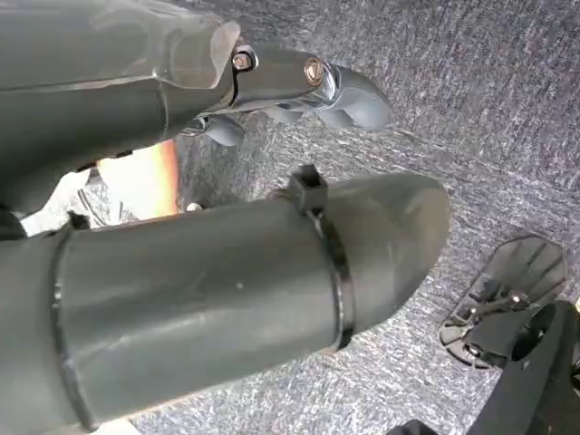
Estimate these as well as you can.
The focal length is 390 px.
Input: Say the depth of the spot at <528, 283>. A rough figure will do.
Output: About 585 mm
Input: Is the spot at <488, 35> out past 1000 mm from the camera?
Output: No
Input: Tell me the distance from the viewpoint to the spot at <461, 155>. A rough figure will do.
Output: About 609 mm
Input: Estimate the real-world distance between the spot at <571, 198> and the spot at <488, 35>. A rough figure will do.
Output: About 263 mm
Input: Estimate, in the real 3D scene, the distance from the spot at <330, 169> to the spot at <528, 283>. A rough figure will do.
Output: About 374 mm
Input: Let me know the depth of the spot at <439, 273>. A rough figure will do.
Output: About 671 mm
Input: The spot at <577, 208> is how far from the camera? A rough figure will do.
Output: About 546 mm
Input: the camera and the spot at <571, 198> more than 1000 mm apart?
Output: No
